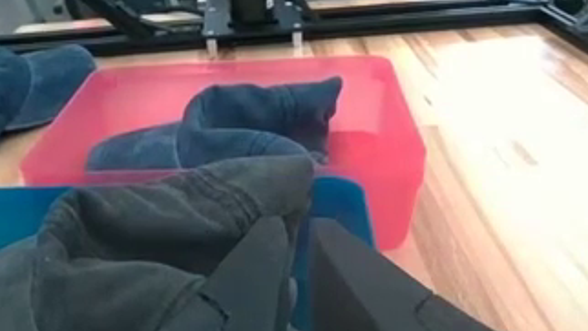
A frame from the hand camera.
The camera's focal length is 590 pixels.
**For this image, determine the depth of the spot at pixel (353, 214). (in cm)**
Roughly 33.5 cm.

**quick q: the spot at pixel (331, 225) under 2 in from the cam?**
no

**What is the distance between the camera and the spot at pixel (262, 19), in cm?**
The spot at pixel (262, 19) sits about 74.9 cm away.

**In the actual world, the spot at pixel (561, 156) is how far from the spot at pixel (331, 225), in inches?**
Roughly 17.3 in in a straight line.

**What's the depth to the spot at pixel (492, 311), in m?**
That's 0.343 m.

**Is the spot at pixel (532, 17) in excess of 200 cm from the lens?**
no

